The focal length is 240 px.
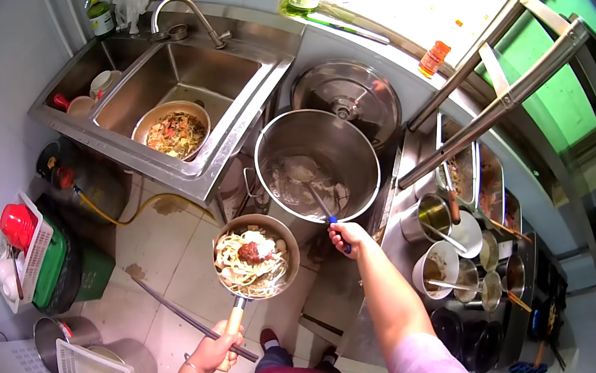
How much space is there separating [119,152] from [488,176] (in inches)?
49.22

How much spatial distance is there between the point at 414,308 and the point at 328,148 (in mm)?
732

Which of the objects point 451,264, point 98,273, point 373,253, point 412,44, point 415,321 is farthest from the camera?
point 98,273

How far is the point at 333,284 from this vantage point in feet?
3.121

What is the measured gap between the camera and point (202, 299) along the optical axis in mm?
1185

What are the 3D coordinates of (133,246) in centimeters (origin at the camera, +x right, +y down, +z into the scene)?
(-101.5, 34.5, 121.0)

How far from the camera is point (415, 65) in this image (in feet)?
2.308

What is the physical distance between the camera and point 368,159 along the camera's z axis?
835 mm

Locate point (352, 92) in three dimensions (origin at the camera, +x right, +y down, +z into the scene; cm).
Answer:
(28.3, -48.4, 116.2)

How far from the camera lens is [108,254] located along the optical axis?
44.26 inches

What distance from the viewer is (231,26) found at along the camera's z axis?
68.6 cm

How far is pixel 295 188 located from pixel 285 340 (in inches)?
32.90

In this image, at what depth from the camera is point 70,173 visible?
68.7cm

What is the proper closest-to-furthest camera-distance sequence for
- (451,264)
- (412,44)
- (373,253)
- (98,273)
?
(373,253), (451,264), (412,44), (98,273)

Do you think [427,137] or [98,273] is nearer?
[427,137]

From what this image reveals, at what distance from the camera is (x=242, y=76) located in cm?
80.4

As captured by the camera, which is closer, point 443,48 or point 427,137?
point 443,48

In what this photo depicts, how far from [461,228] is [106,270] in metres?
1.818

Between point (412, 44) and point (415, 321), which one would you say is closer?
point (415, 321)

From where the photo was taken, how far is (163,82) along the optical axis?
2.697 feet

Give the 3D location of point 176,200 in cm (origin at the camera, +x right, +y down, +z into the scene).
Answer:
(-74.5, 7.1, 136.6)

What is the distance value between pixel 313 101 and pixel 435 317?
0.828 meters

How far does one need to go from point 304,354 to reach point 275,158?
1154 millimetres
